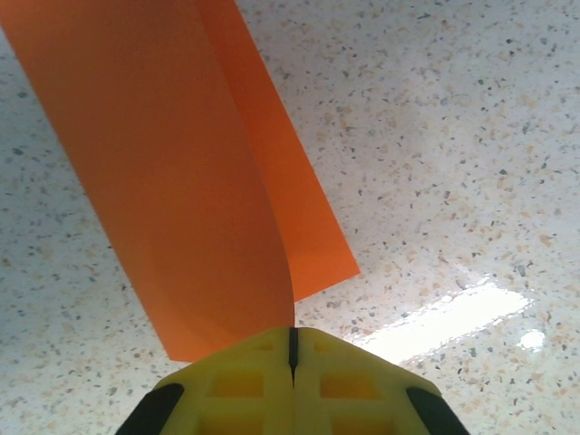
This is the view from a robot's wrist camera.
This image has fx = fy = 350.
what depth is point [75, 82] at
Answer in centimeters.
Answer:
About 15.4 centimeters.
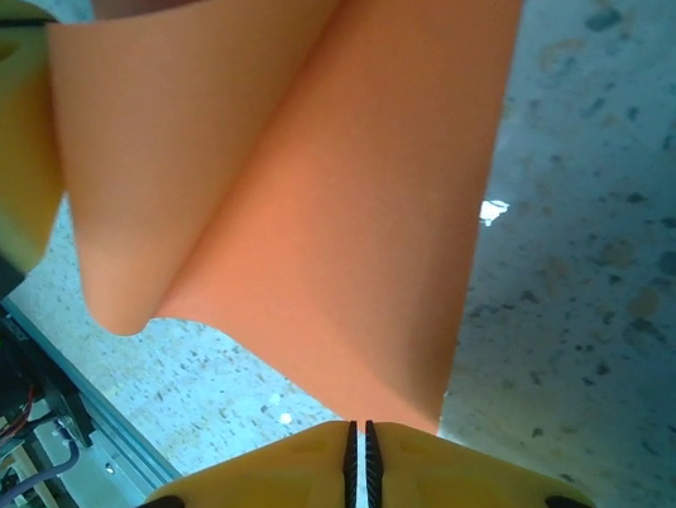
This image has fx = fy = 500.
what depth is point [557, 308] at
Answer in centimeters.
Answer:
About 6.7 centimeters.
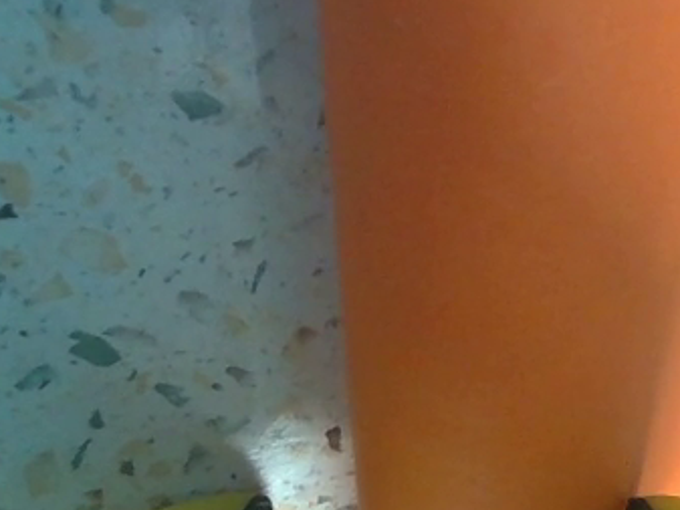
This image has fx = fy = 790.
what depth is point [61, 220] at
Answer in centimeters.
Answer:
About 7.6 centimeters.
